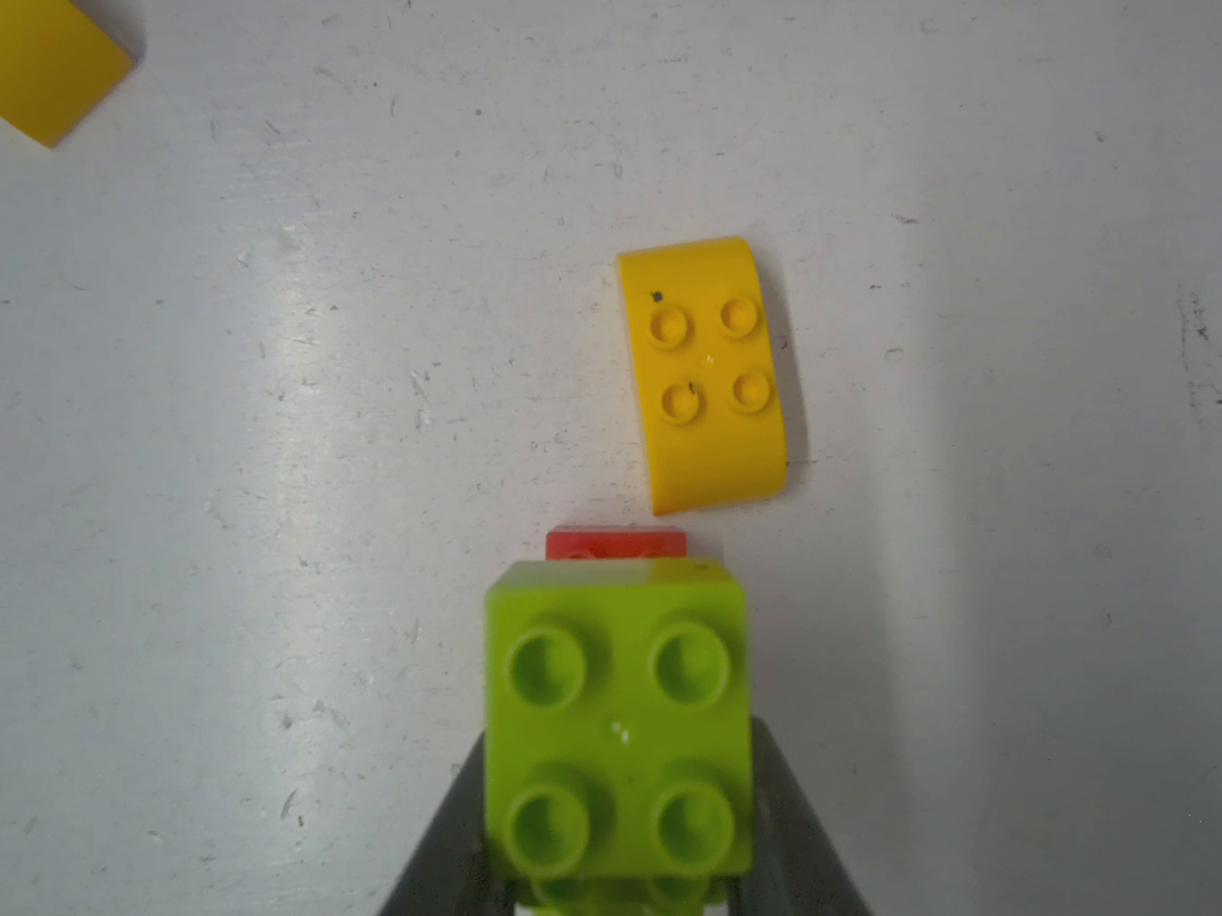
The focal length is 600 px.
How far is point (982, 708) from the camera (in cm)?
15.1
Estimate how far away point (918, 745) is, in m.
0.15
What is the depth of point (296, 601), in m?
0.15
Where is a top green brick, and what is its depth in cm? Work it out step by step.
Position in the image: (615, 663)
Endpoints: (484, 738), (750, 735)
Size in the image = sqrt((750 - 484)**2 + (738 - 735)**2) = 266 px
Physical size ~ 3.2 cm
Distance from the camera = focal length * physical size / size in the image = 600 * 3.2 / 266 = 7.2 cm
